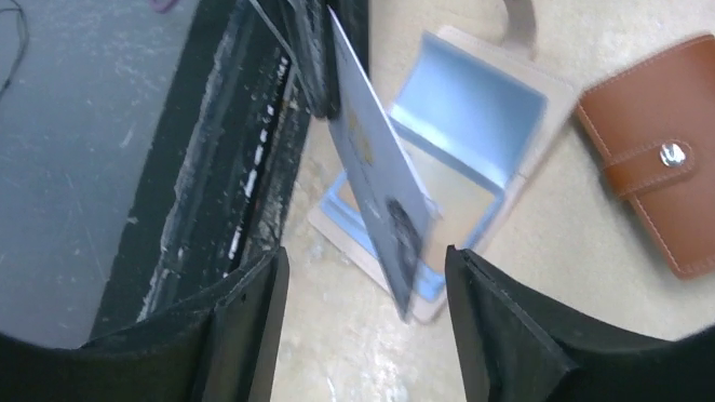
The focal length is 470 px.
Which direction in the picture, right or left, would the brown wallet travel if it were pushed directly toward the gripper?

Left.

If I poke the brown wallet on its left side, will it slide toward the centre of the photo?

No.

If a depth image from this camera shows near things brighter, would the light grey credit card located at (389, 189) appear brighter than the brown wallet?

Yes.

